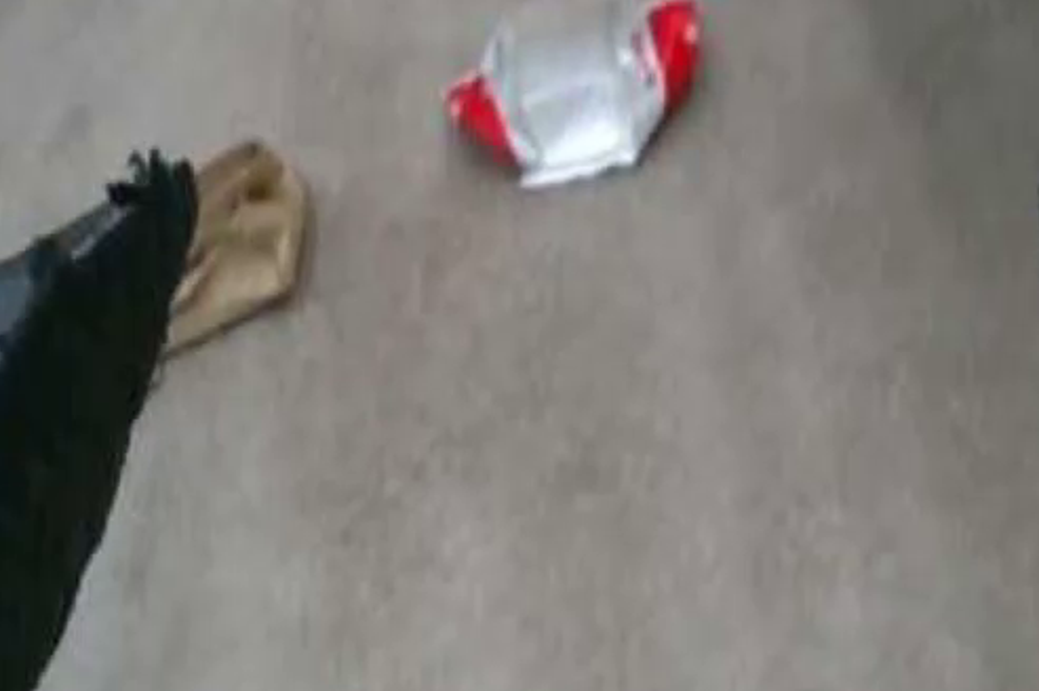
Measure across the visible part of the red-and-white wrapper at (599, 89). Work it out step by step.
Actual span ≈ 15.3 cm
Edges: (447, 98), (693, 84)
Apparent span = √((693 - 447)² + (98 - 84)²) = 246 px
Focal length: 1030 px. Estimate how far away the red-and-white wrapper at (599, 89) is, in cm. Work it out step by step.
Depth = focal length · actual span / apparent span = 1030 · 15.3 / 246 = 64.1 cm
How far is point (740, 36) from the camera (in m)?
0.64
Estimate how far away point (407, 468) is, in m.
0.51
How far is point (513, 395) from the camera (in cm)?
52.3
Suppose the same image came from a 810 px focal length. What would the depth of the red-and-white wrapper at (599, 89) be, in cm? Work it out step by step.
Depth = focal length · actual span / apparent span = 810 · 15.3 / 246 = 50.4 cm
